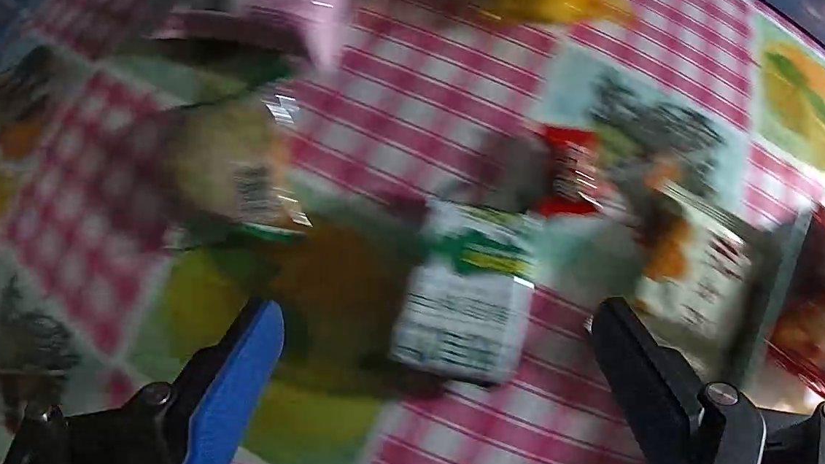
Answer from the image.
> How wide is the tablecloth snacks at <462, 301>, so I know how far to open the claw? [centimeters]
The tablecloth snacks at <462, 301> has a width of 4.4 cm.
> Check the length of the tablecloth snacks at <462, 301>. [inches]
Measured end to end, the tablecloth snacks at <462, 301> is approximately 2.4 in.
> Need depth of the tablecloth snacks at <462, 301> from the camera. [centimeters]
From where the picture was taken, the tablecloth snacks at <462, 301> is about 15.0 cm away.
